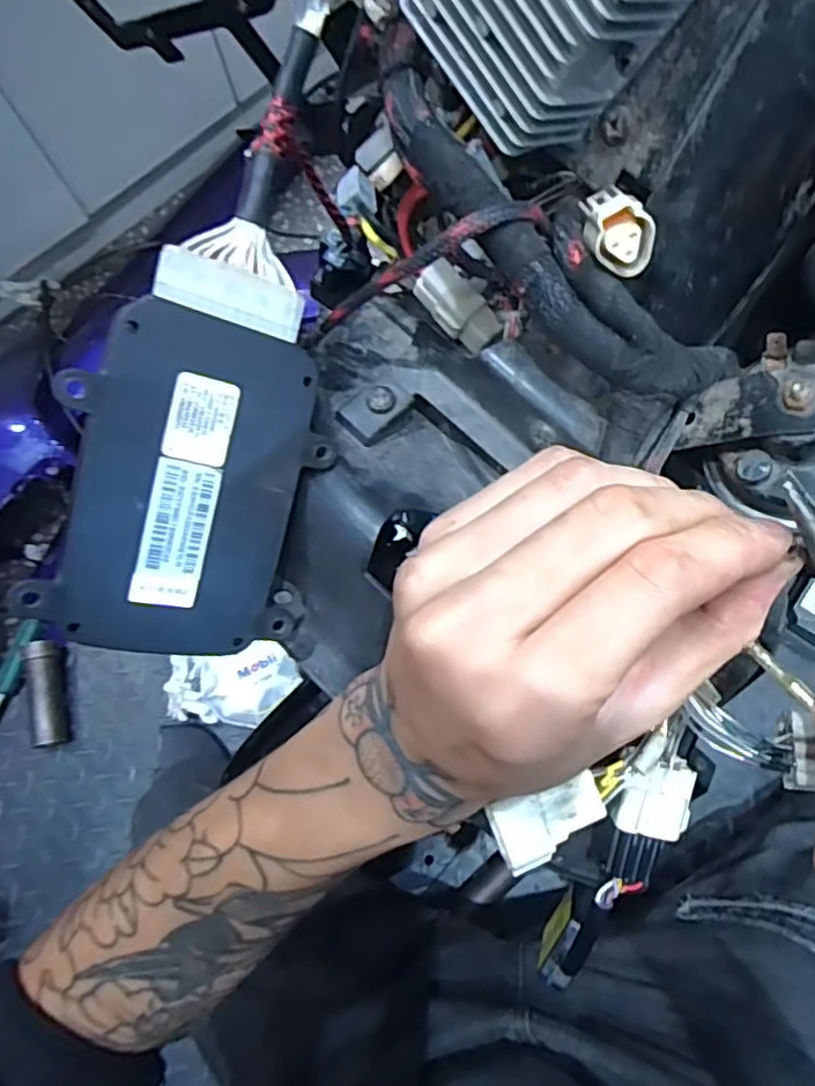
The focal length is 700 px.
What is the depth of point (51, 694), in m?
0.71
